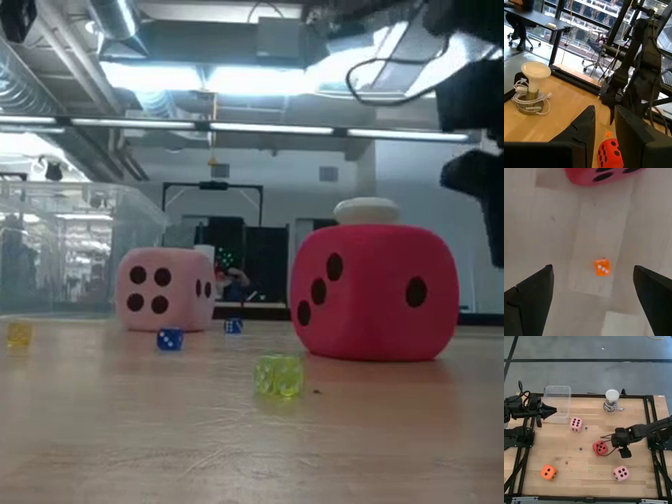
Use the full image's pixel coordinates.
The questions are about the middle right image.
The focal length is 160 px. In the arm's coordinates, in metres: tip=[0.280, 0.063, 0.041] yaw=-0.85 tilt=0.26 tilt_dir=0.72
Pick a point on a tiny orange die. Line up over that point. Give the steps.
Tiny orange die: at (602, 267)
Going straight down, the gripper lands at: (590, 257)
Error right in the image ≈ 0.011 m
Error up in the image ≈ -0.010 m
Image right, in the arm's axes = (cos(yaw), sin(yaw)) = (cos(-0.85), sin(-0.85)) = (0.660, -0.751)
Image up, in the arm's axes = (-sin(yaw), cos(yaw)) = (0.751, 0.660)
Move = error right × image right + error up × image up = 0.011 × (0.660, -0.751) + (-0.010) × (0.751, 0.660) = (0.000, -0.015) m
Goal = tip + move = (0.280, 0.063) + (0.000, -0.015) = (0.280, 0.048) m
Length of the move = √(0.000² + (-0.015)²) = 0.015 m
Lined up before moving (within 0.02 m)? 0.015 < 0.02, so yes
